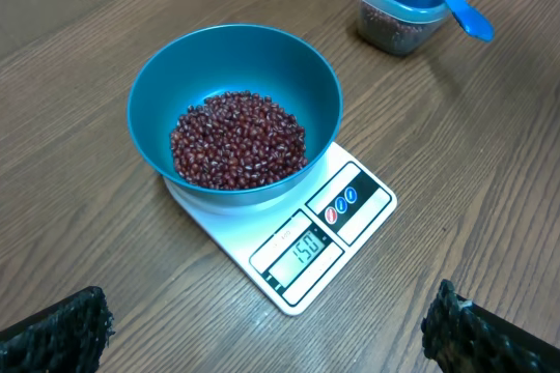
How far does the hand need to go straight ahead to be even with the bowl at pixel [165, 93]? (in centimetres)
23.8 cm.
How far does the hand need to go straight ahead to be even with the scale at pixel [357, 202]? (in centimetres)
20.7 cm.
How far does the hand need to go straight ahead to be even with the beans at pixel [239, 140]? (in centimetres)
21.3 cm.
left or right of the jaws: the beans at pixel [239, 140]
Left.
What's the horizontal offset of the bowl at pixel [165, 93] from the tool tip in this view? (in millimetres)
Left: 98 mm.
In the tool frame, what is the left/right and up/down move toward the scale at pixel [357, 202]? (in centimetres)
Right: 7.8 cm, down: 8.0 cm.
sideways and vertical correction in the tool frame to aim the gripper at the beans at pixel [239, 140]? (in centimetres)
Left: 3.1 cm, down: 2.1 cm.
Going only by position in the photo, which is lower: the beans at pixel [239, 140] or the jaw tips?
The jaw tips.
